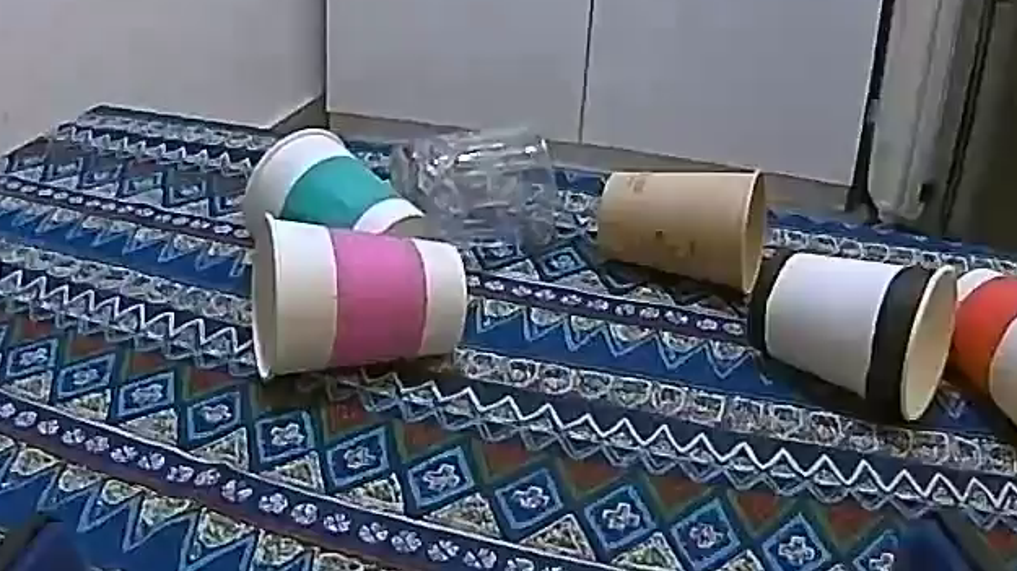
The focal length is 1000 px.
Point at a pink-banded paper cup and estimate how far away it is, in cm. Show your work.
Position in the image: (334, 295)
Endpoints: (360, 233), (360, 365)
Size in pixels = 365 - 233 = 132 px
True size ≈ 6.0 cm
Distance from the camera = focal length × true size / size in pixels = 1000 × 6.0 / 132 = 45.5 cm
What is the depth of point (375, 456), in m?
0.42
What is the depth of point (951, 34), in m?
1.32
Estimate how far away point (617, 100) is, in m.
1.78
